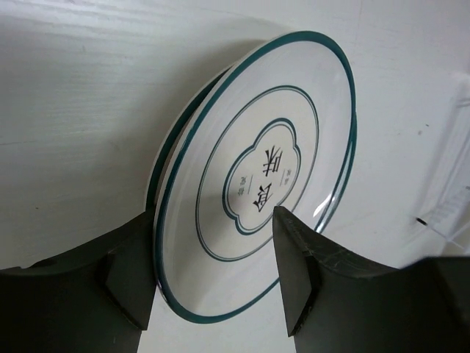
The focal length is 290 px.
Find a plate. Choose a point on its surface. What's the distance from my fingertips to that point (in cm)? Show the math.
Where the fingertips would meet: at (219, 211), depth ≈ 14.9 cm
Plate: at (268, 141), depth ≈ 17.8 cm
Forward = object depth − fingertip depth = 17.8 − 14.9 = 2.9 cm
Right of the fingertips ≈ 2.9 cm
Down from the fingertips ≈ -4.0 cm
Distance = √(forward² + right² + down²) = √(2.9² + 2.9² + (-4.0)²) = 5.7 cm
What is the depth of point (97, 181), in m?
0.14
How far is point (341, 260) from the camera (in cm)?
7.7
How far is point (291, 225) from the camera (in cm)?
11.3
